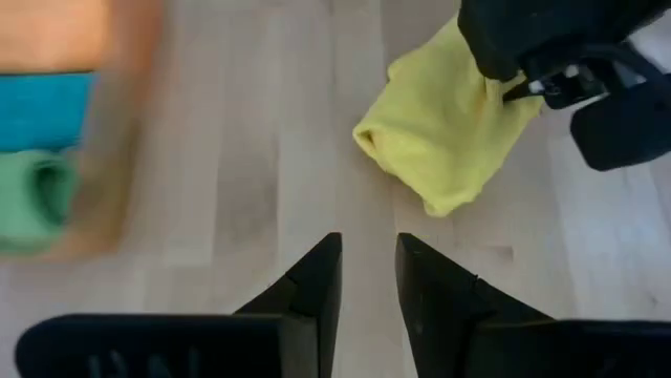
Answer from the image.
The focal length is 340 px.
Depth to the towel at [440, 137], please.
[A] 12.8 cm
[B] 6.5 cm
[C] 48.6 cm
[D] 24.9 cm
D
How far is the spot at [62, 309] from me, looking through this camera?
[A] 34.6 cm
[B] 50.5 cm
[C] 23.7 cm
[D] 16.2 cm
C
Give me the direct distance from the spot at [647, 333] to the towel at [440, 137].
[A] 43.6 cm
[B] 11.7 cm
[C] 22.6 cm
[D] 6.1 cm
C
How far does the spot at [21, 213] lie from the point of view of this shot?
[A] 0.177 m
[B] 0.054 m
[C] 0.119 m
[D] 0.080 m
A
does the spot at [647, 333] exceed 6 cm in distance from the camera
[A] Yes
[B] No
B
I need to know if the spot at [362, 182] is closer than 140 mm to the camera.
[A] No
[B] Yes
A
